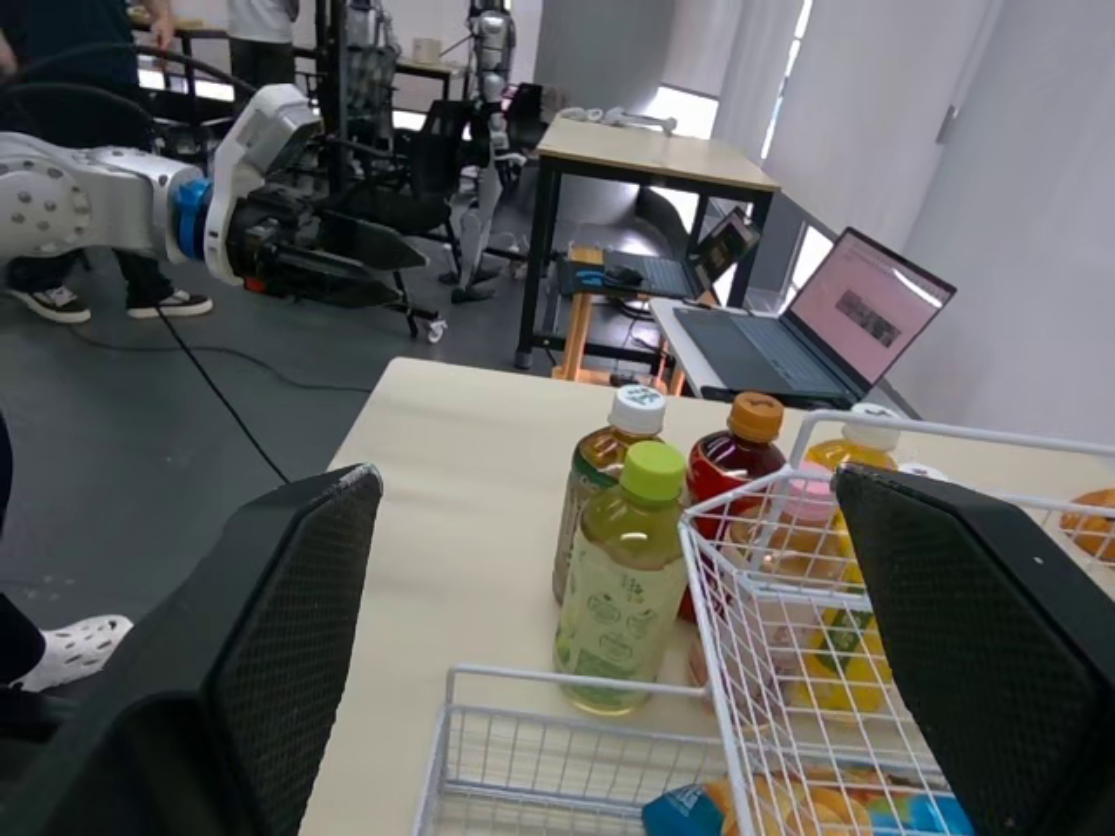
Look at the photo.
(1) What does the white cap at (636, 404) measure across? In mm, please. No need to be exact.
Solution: 29mm.
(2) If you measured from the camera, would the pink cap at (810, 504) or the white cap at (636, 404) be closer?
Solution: The pink cap.
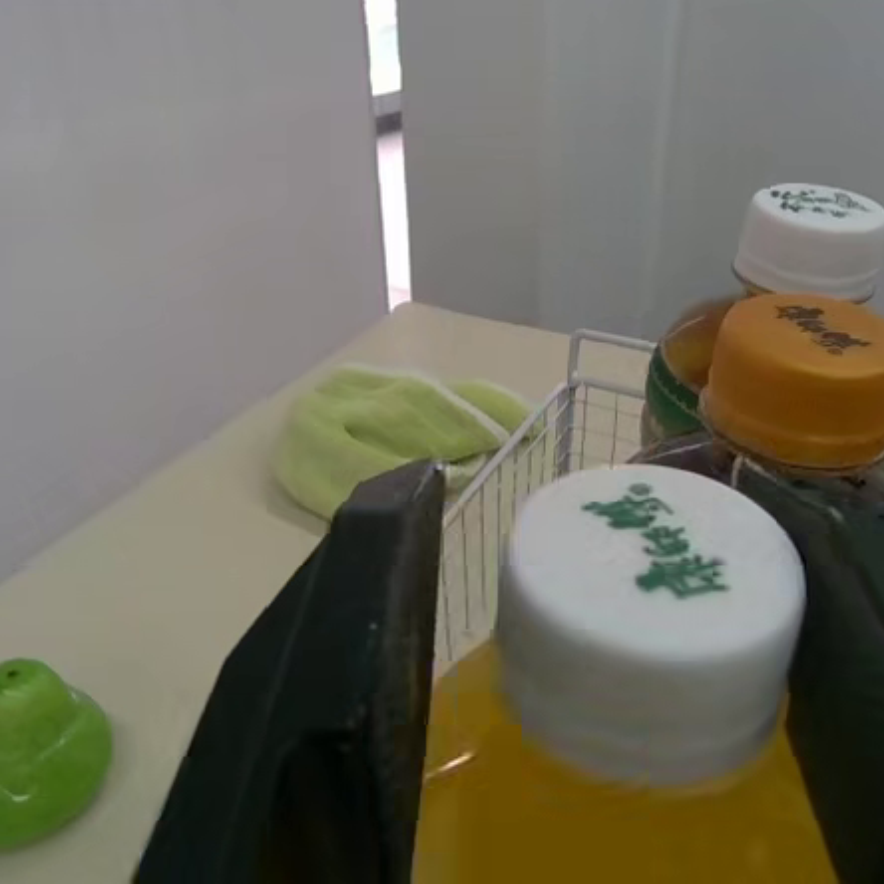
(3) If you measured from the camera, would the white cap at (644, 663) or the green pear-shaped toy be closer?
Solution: The white cap.
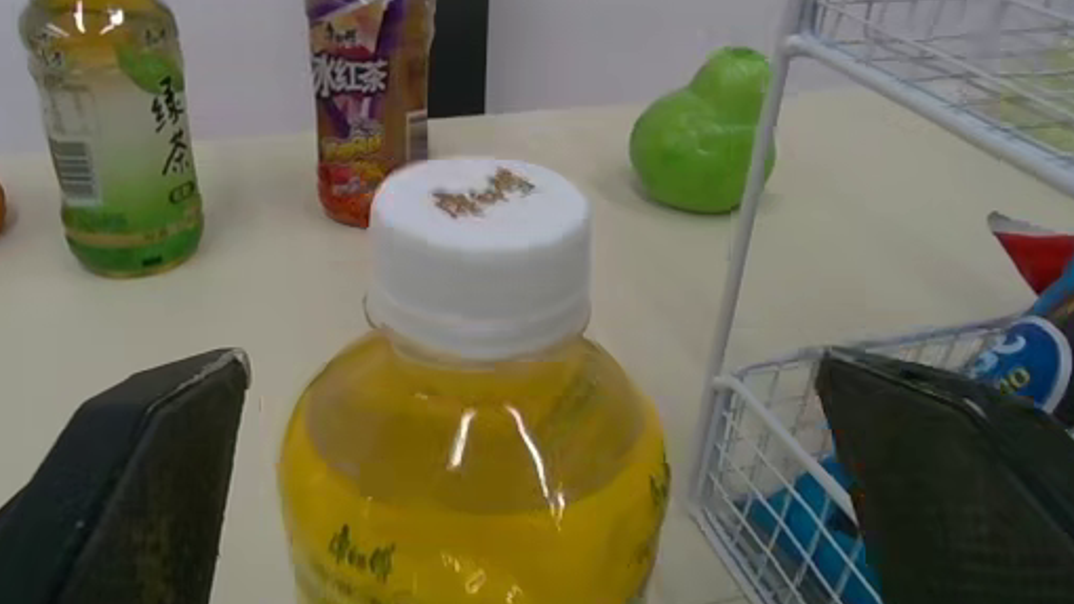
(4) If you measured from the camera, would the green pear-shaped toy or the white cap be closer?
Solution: The white cap.
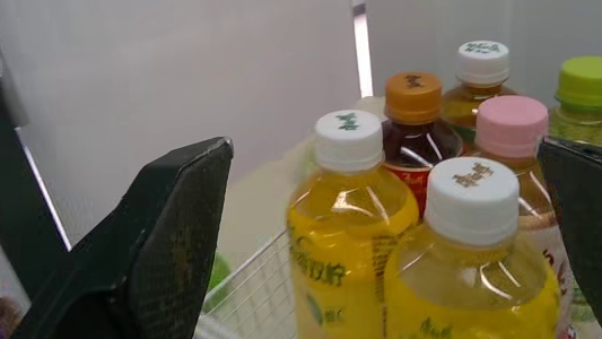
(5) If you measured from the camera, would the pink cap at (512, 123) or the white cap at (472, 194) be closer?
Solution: The white cap.
